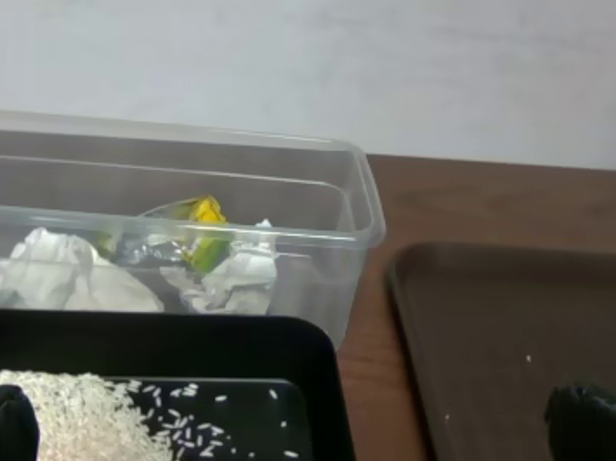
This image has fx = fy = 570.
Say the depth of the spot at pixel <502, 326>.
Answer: 40.4 cm
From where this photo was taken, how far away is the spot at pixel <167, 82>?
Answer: 57.7 cm
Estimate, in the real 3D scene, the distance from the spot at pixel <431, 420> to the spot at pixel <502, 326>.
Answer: 11.5 cm
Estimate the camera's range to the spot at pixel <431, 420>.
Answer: 31.9 cm
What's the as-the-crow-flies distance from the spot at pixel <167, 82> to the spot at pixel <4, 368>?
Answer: 35.3 cm
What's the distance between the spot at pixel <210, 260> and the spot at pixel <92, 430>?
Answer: 10.6 cm
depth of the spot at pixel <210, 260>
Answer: 30.5 cm
